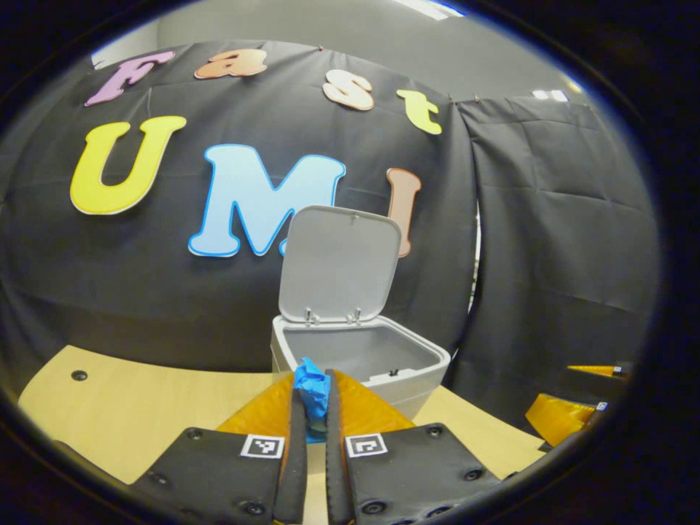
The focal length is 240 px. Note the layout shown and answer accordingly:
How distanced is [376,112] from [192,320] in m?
0.946

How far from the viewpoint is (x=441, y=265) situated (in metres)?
0.845

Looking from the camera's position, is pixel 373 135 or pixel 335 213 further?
pixel 373 135

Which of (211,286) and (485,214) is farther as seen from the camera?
(485,214)

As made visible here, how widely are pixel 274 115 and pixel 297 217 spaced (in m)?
0.431

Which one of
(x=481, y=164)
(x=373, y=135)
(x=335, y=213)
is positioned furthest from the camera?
(x=481, y=164)

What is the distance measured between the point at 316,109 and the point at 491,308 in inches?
37.74

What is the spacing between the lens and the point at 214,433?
0.170 ft

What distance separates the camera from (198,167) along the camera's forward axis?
17.10 inches

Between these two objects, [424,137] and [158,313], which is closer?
[158,313]

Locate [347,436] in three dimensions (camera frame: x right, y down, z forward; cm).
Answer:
(0.3, 7.3, 6.4)

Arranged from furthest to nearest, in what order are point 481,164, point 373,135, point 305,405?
point 481,164
point 373,135
point 305,405

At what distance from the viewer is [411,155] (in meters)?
0.772

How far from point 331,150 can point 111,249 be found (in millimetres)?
679

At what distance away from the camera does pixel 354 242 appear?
401 millimetres

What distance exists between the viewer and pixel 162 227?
413 millimetres

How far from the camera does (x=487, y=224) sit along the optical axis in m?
0.831

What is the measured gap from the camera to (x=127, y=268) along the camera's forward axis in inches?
14.66

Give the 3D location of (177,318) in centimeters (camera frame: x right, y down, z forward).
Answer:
(-43.0, 16.1, 45.5)

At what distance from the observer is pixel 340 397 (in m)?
0.100

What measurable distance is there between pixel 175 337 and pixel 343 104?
0.947 m

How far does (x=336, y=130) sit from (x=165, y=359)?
92.1cm

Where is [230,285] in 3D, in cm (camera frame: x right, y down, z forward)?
(-28.9, 6.3, 51.3)
